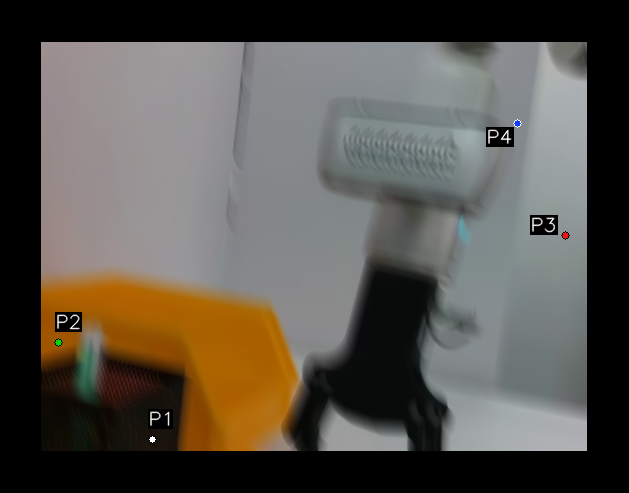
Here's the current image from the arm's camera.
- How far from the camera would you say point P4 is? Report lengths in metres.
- about 0.810 m
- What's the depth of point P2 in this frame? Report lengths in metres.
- about 0.477 m
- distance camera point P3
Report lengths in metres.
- about 2.365 m
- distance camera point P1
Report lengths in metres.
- about 0.346 m
